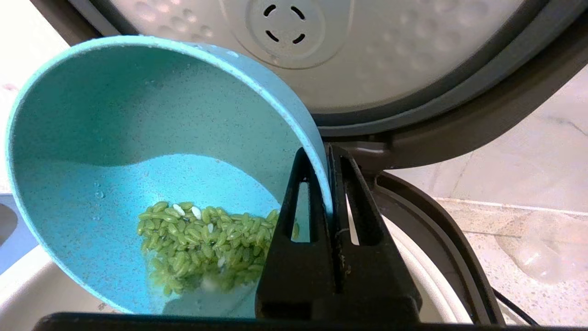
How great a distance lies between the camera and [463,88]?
15.6 centimetres

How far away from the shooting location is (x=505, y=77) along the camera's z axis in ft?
0.484

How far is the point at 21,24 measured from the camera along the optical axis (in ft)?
1.067
